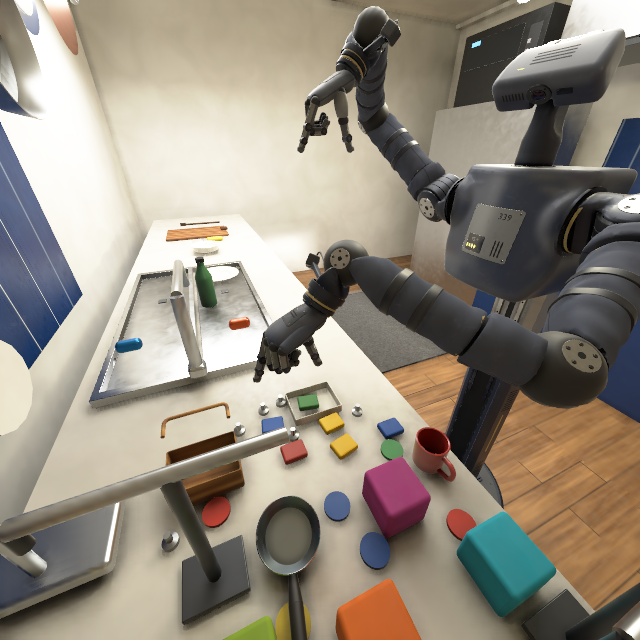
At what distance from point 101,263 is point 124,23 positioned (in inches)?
89.50

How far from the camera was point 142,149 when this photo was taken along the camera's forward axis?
9.230 ft

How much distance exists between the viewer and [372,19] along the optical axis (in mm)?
531

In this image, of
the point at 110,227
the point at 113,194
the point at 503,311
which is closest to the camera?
the point at 503,311

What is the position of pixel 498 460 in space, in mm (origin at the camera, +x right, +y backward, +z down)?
(1003, -1585, 790)

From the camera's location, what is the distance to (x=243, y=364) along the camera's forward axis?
0.89 meters

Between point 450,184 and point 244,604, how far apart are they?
100.2 centimetres

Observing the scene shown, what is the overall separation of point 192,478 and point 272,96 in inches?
143.62

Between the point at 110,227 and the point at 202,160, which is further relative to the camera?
the point at 202,160

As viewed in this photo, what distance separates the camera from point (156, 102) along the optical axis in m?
2.69

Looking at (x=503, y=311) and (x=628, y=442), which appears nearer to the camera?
(x=503, y=311)

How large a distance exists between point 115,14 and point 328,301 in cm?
359.4

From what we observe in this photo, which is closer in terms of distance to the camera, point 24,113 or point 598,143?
point 24,113

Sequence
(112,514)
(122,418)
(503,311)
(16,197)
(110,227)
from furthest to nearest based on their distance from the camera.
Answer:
(110,227) → (16,197) → (503,311) → (122,418) → (112,514)

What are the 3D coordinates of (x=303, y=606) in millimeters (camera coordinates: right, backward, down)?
(-24, -418, 425)

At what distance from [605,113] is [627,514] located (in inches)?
120.16

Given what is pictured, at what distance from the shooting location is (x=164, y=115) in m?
2.76

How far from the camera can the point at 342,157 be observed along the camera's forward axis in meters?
3.59

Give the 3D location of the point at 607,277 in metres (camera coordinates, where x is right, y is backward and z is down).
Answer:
(0.384, -0.377, -0.057)

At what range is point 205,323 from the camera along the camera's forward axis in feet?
3.78

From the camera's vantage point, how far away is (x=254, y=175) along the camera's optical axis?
330.2 centimetres

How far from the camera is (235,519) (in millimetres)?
538

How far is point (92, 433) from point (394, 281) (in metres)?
0.81
